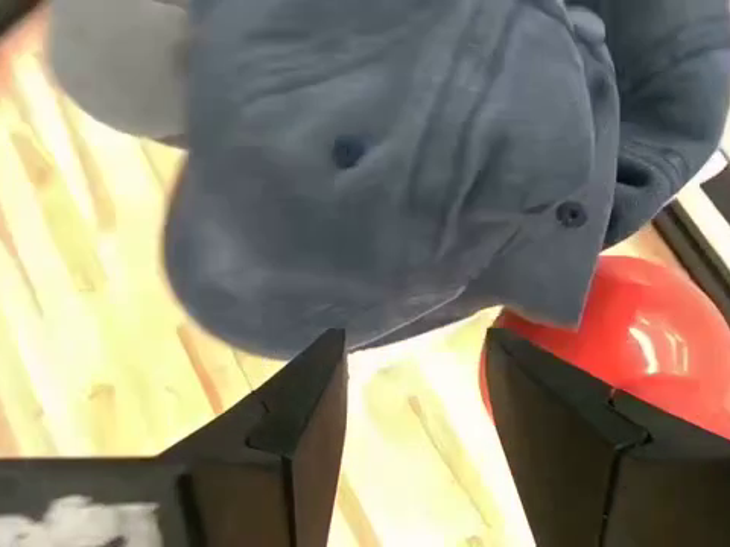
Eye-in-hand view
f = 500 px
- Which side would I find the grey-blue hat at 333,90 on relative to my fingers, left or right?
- The grey-blue hat at 333,90? left.
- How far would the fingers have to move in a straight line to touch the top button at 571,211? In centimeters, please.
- Distance is 6.9 cm.
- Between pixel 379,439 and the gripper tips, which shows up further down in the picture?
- Pixel 379,439 is further down in the picture.
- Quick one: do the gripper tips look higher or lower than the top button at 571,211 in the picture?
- The gripper tips are lower in the picture.
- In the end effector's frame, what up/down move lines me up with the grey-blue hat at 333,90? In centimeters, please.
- You'd move 5.4 cm up.
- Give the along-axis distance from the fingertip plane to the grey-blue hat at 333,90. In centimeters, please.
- Around 5.9 cm forward.
